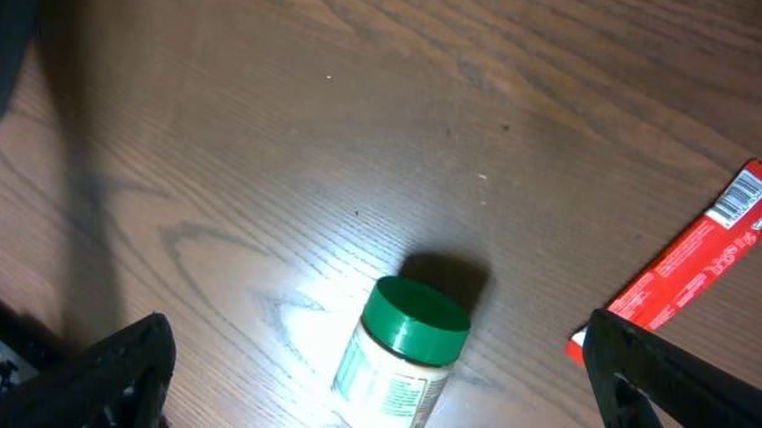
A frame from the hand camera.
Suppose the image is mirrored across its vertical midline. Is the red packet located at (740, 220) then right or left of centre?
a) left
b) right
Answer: a)
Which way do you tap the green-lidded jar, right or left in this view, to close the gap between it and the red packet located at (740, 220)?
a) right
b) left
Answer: a)
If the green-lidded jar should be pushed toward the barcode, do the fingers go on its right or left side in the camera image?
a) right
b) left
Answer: b)
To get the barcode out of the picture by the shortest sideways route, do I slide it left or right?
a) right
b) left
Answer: a)
